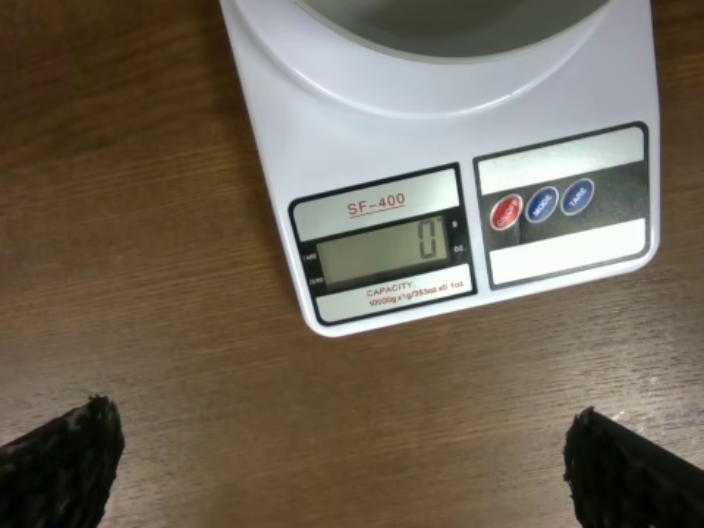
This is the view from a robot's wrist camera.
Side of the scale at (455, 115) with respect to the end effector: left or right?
Right.
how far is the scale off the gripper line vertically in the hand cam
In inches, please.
1.8 inches up.
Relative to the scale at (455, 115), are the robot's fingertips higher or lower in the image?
Lower.
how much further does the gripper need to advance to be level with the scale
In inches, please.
4.4 inches.
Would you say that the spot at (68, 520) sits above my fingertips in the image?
No.
